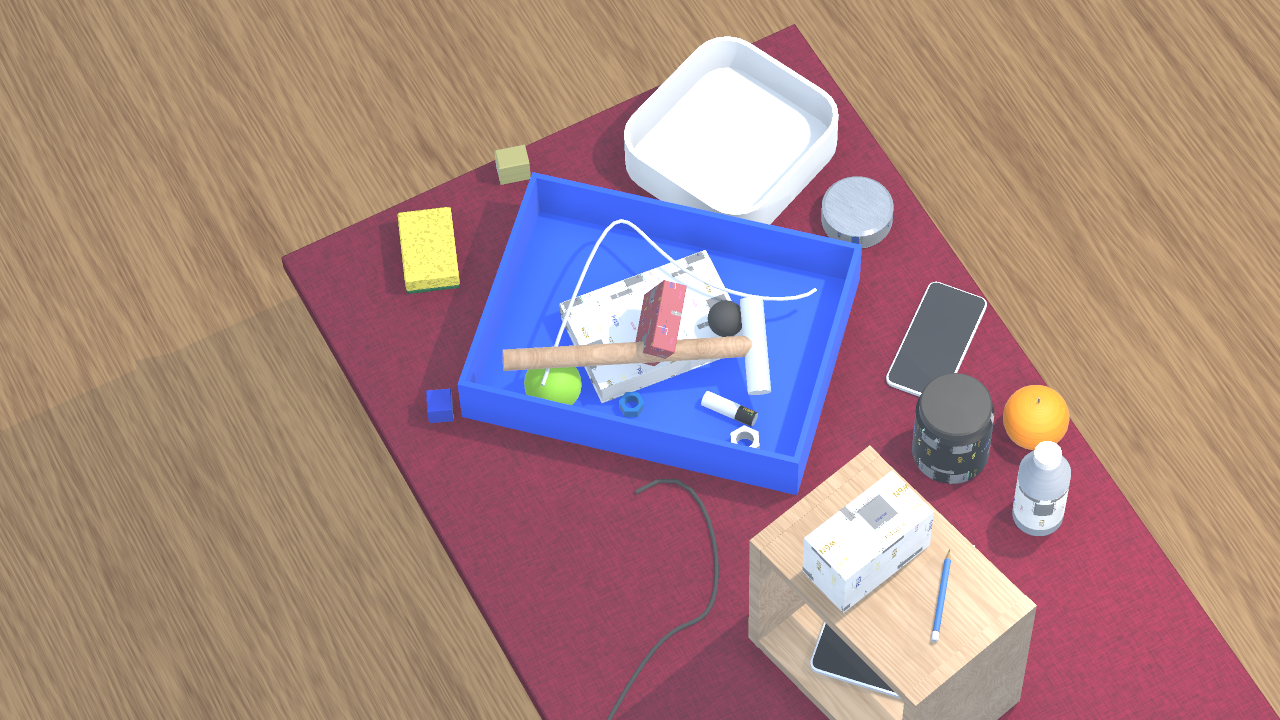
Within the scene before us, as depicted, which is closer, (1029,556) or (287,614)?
(1029,556)

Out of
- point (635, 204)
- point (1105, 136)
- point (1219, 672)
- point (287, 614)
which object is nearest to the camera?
point (1219, 672)

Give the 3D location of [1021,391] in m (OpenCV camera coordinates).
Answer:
(0.434, 0.036, 3.806)

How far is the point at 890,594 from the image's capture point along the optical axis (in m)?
3.48

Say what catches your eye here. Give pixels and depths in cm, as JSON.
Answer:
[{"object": "hammer", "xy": [683, 351], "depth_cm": 382.3}, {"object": "block", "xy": [512, 164], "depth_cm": 400.8}]

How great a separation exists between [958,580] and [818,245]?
56.6cm

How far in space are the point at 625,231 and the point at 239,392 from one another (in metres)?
0.87

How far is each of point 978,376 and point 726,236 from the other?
0.34 metres

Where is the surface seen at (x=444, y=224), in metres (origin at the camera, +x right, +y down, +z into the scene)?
(-0.232, -0.161, 3.975)

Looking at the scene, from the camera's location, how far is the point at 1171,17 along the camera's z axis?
493.8cm

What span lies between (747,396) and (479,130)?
1115mm

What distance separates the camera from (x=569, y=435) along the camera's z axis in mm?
3842

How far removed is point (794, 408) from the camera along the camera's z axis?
3.87 m

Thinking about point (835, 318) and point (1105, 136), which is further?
point (1105, 136)

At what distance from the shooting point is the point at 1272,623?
443.3 centimetres

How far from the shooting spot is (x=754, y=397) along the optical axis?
12.717 feet

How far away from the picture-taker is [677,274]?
3.93 m

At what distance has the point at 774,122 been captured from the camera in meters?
4.07
